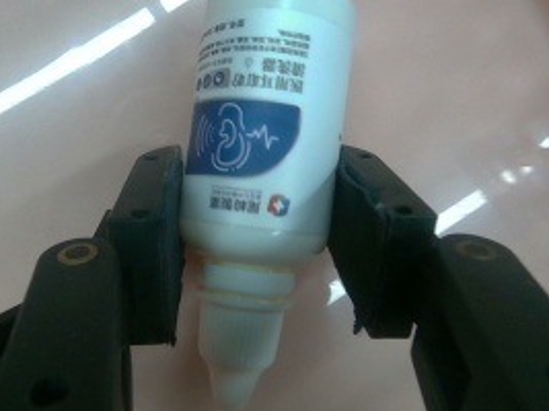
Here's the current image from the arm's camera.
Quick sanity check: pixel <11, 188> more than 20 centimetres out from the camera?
No
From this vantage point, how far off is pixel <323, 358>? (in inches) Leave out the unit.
4.6
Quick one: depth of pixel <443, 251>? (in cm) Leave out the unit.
7.6
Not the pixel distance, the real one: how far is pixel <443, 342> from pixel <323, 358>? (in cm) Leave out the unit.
5.0
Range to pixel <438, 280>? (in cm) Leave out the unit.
7.4
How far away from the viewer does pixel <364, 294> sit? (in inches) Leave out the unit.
3.3
